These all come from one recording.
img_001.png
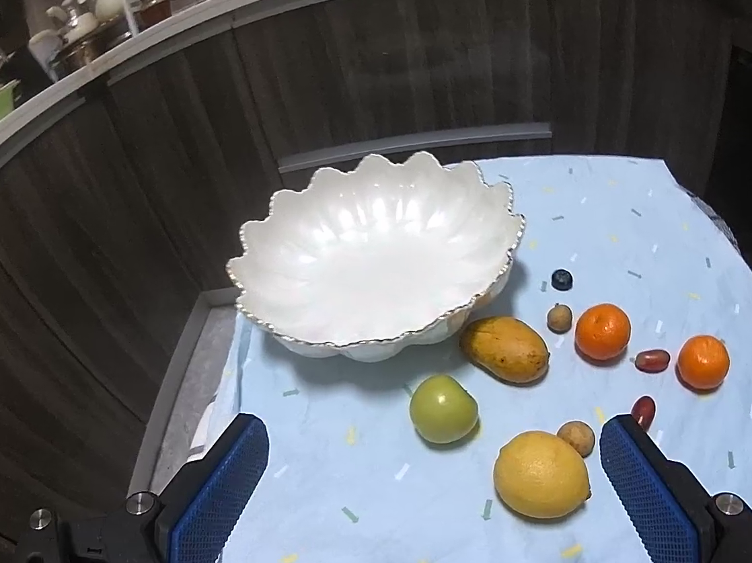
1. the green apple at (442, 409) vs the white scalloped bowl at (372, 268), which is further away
the white scalloped bowl
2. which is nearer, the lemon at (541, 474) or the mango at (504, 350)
the lemon
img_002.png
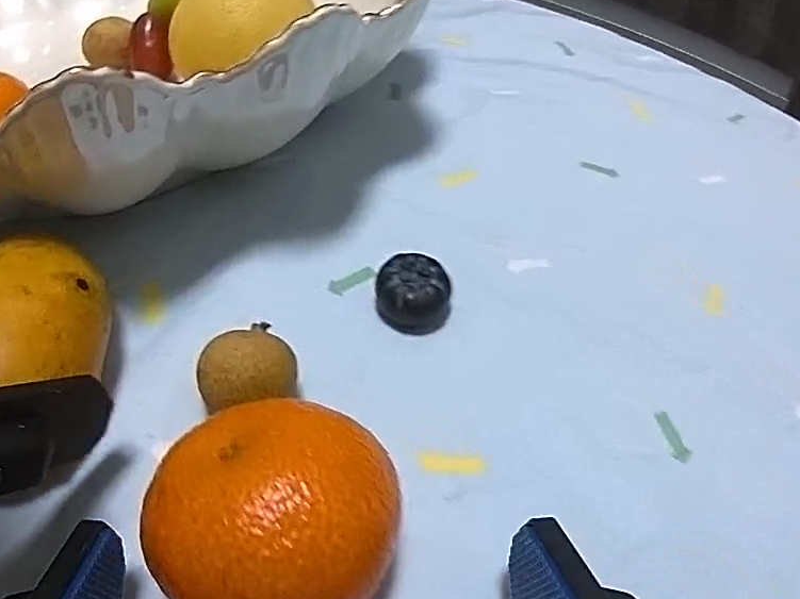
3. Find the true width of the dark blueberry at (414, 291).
approx. 2.1cm
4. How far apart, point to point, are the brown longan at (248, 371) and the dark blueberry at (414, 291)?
approx. 5.2cm
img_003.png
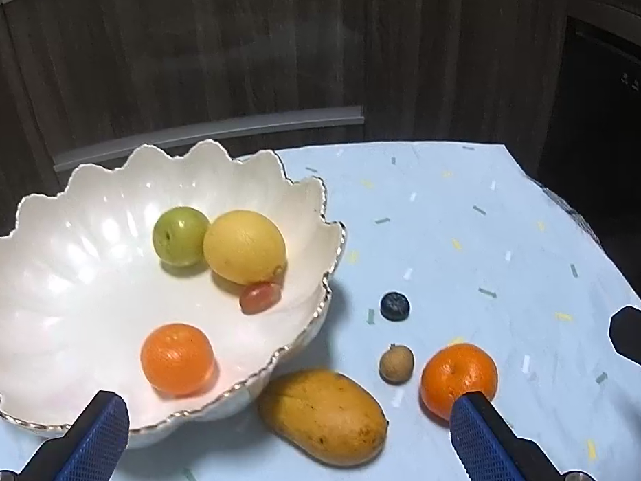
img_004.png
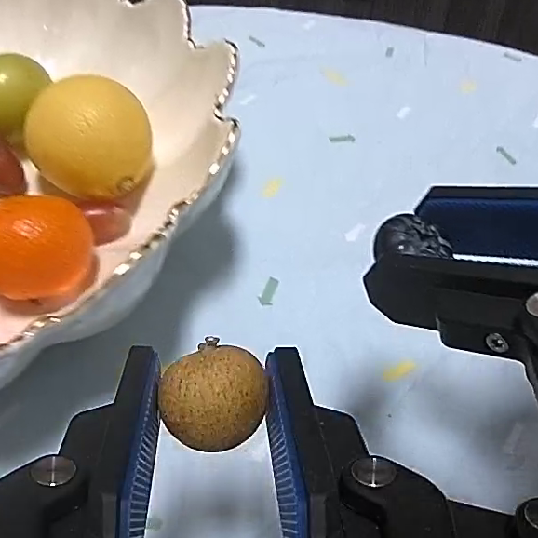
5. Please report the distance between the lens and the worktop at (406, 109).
approx. 33.6cm
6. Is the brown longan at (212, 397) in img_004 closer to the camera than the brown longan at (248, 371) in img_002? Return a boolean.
true
